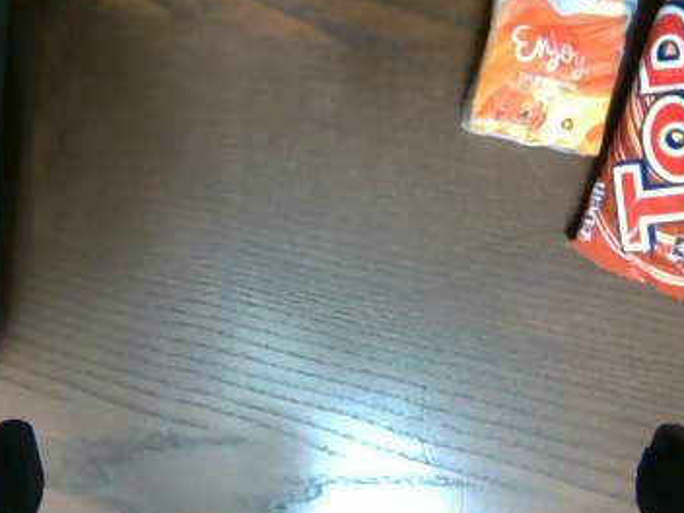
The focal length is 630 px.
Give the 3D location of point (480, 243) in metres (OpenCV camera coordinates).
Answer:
(0.060, -0.006, 0.273)

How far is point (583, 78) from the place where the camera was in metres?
0.229

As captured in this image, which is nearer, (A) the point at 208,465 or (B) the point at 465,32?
(B) the point at 465,32

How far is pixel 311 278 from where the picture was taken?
0.282 metres

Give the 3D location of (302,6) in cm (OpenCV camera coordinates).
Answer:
(-1.7, -10.5, 26.2)

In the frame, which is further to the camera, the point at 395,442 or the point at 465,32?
the point at 395,442

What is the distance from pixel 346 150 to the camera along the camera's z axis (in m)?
0.271

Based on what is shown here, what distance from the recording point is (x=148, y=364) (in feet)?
0.967

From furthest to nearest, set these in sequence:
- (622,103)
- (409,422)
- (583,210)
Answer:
(409,422)
(583,210)
(622,103)

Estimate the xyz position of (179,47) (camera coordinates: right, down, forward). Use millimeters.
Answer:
(-70, -90, 269)

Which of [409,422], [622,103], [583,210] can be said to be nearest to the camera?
[622,103]

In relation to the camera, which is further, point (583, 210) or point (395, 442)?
point (395, 442)

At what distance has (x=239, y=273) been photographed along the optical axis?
0.931 ft

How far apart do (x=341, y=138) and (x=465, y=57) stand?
0.062 metres

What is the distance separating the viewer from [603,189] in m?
0.246

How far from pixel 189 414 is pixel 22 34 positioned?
18.8 centimetres

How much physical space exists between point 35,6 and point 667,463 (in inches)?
11.43

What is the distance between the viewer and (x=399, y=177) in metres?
0.271

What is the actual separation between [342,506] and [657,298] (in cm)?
17.0

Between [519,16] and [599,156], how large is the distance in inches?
2.89

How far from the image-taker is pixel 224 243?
0.282 m

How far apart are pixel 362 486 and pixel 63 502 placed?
5.82 inches

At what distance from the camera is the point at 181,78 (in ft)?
0.889
